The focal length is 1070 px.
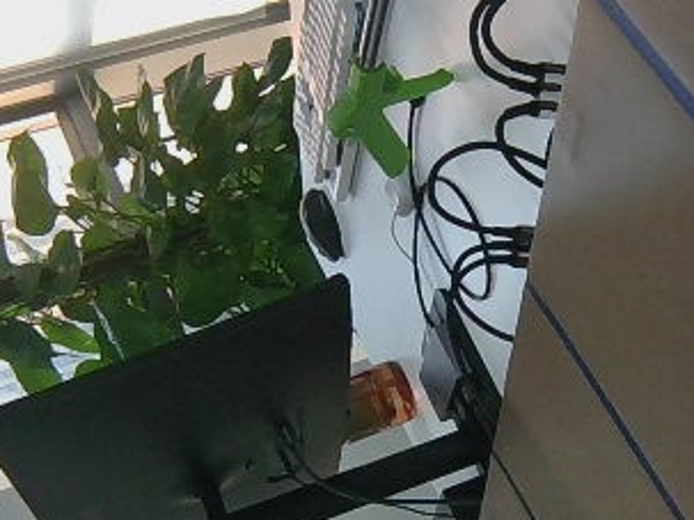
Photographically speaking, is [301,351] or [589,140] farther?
[301,351]

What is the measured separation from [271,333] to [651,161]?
483 millimetres

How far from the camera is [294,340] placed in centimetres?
94.9

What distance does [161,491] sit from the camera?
1.06 m

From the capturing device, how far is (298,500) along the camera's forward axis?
107.4 cm

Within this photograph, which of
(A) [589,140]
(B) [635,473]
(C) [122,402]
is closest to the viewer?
(A) [589,140]

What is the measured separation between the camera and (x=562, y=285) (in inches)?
25.73

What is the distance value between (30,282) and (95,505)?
1.99m

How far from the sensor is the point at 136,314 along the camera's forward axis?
2953mm

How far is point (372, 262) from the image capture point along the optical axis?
137.6cm

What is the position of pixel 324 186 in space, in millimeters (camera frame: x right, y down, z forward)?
(-30, -99, 1485)

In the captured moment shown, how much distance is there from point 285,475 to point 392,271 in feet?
0.95

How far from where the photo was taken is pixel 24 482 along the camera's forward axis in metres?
0.94

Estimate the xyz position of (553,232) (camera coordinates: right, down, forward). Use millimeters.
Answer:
(125, -17, 641)

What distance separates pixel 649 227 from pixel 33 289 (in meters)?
2.58

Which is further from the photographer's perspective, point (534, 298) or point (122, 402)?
point (122, 402)

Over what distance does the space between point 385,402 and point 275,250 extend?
158.3cm

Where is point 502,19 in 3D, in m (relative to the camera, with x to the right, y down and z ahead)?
(0.105, -0.162, 0.726)

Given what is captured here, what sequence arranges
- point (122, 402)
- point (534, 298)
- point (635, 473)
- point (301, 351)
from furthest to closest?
point (301, 351) → point (122, 402) → point (534, 298) → point (635, 473)

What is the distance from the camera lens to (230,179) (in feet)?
9.82

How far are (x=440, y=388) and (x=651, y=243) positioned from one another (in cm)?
64.5

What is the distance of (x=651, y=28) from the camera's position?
0.47 meters
